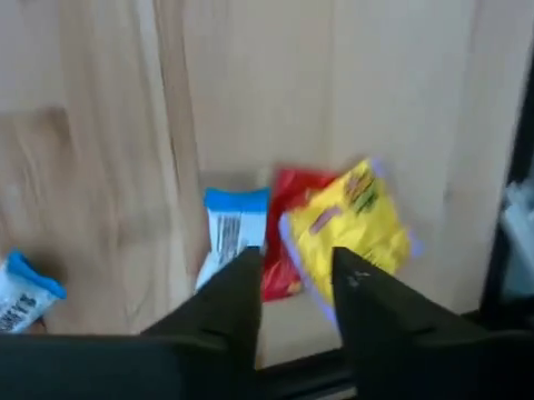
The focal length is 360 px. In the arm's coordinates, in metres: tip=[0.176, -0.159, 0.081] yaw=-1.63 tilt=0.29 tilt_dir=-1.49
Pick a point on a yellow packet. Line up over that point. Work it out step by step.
Yellow packet: pixel (359, 228)
Going straight down, the gripper lands at: (241, 194)
Offset right in the image ≈ 0.070 m
Offset up in the image ≈ -0.027 m
Image right, in the arm's axes = (cos(yaw), sin(yaw)) = (cos(-1.63), sin(-1.63)) = (-0.059, -0.998)
Image up, in the arm's axes = (-sin(yaw), cos(yaw)) = (0.998, -0.059)
Move = offset right · image right + offset up · image up = 0.070 · (-0.059, -0.998) + (-0.027) · (0.998, -0.059) = (-0.031, -0.068) m
New position = tip + move = (0.176, -0.159) + (-0.031, -0.068) = (0.145, -0.227) m
Distance to move = √((-0.031)² + (-0.068)²) = 0.075 m
Lined up to begin with (within 0.02 m)? 0.075 ≥ 0.02, so no
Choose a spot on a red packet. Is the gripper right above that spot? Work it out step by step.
Red packet: pixel (277, 260)
Going straight down, the gripper lands at: (241, 194)
Offset right in the image ≈ 0.023 m
Offset up in the image ≈ -0.045 m
Image right, in the arm's axes = (cos(yaw), sin(yaw)) = (cos(-1.63), sin(-1.63)) = (-0.059, -0.998)
Image up, in the arm's axes = (-sin(yaw), cos(yaw)) = (0.998, -0.059)
Move = offset right · image right + offset up · image up = 0.023 · (-0.059, -0.998) + (-0.045) · (0.998, -0.059) = (-0.046, -0.020) m
New position = tip + move = (0.176, -0.159) + (-0.046, -0.020) = (0.130, -0.179) m
Distance to move = √((-0.046)² + (-0.020)²) = 0.050 m
Lined up (within 0.02 m)? 0.050 ≥ 0.02, so no
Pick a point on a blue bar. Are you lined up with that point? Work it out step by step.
Blue bar: pixel (231, 228)
Going straight down, the gripper lands at: (241, 194)
Offset right in the image ≈ -0.006 m
Offset up in the image ≈ -0.016 m
Image right, in the arm's axes = (cos(yaw), sin(yaw)) = (cos(-1.63), sin(-1.63)) = (-0.059, -0.998)
Image up, in the arm's axes = (-sin(yaw), cos(yaw)) = (0.998, -0.059)
Move = offset right · image right + offset up · image up = -0.006 · (-0.059, -0.998) + (-0.016) · (0.998, -0.059) = (-0.016, 0.007) m
New position = tip + move = (0.176, -0.159) + (-0.016, 0.007) = (0.160, -0.152) m
Distance to move = √((-0.016)² + 0.007²) = 0.017 m
Lined up (within 0.02 m)? 0.017 < 0.02, so yes
